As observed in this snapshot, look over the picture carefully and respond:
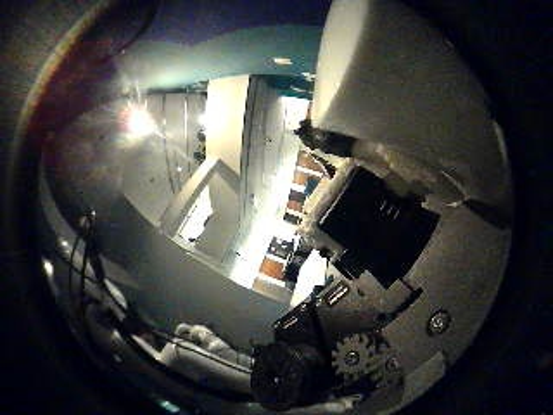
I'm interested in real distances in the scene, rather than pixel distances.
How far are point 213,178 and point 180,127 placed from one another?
2204 mm

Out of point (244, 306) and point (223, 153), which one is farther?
point (223, 153)

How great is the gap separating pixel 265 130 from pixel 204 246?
4726 mm

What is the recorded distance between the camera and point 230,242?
14.353ft

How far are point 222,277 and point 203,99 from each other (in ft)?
18.509

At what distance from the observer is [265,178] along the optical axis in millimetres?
5334

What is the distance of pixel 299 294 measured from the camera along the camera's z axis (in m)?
1.002

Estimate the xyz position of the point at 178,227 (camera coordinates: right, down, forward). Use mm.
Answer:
(-2616, 606, 3072)

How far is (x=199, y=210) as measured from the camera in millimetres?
4901

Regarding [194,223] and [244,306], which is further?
[194,223]

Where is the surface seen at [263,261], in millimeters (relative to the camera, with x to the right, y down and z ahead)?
(-557, 2938, 6460)

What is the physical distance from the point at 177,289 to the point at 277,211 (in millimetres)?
5777

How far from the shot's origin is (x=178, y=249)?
8.191 ft

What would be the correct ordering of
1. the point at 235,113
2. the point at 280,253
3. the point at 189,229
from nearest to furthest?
the point at 235,113
the point at 189,229
the point at 280,253

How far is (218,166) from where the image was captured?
3.838 metres

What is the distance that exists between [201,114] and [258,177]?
3.254m

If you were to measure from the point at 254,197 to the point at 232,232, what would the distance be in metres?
1.543

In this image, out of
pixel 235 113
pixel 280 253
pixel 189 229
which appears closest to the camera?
pixel 235 113

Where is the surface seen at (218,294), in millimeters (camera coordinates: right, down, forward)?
(-1051, 1692, 2052)

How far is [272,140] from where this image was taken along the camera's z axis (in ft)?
15.718

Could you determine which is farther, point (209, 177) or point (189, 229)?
point (189, 229)

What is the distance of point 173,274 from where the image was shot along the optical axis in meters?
2.178

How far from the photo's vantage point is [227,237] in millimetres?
4450
